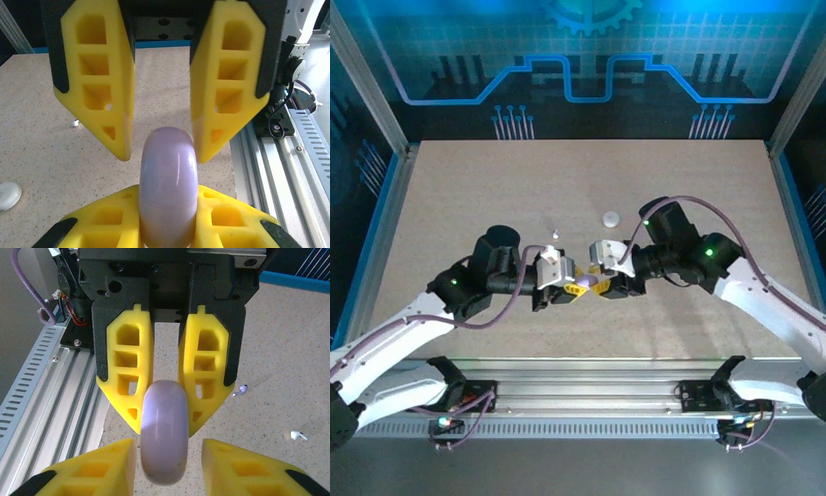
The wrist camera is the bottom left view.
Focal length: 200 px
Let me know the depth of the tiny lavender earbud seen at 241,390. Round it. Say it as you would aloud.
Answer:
fifteen inches
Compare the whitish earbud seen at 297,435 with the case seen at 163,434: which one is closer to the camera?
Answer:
the case
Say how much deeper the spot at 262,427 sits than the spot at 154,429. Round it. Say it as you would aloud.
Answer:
eleven inches
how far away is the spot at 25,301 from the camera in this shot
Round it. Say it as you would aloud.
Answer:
eighteen inches
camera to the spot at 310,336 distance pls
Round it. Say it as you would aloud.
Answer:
twenty inches
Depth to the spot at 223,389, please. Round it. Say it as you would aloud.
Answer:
four inches
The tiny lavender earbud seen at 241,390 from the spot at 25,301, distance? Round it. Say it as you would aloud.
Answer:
twenty inches
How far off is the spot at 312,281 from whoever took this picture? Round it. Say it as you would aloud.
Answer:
twenty-six inches
